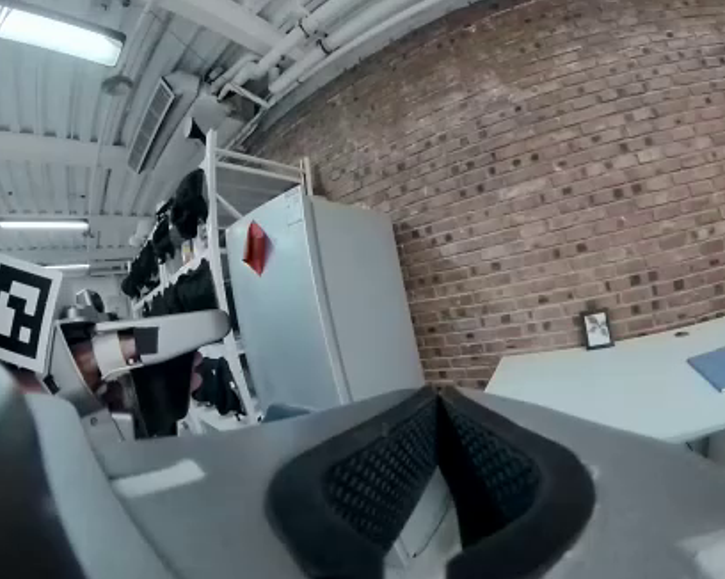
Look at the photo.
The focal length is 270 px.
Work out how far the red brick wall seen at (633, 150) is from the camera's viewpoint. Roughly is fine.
59 cm

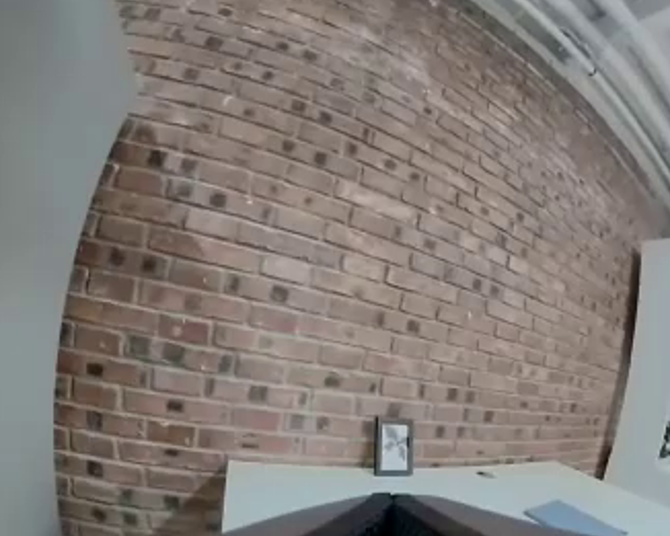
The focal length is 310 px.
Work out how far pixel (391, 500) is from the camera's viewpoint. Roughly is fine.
9 cm

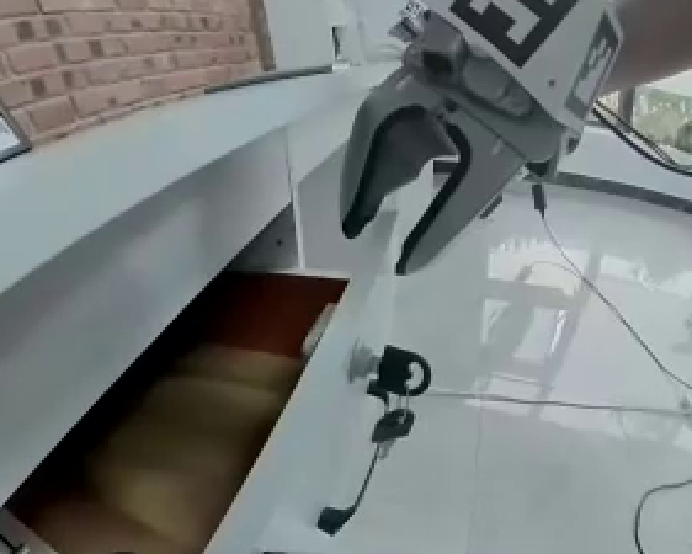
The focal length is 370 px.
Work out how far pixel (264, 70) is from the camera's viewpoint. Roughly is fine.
157 cm

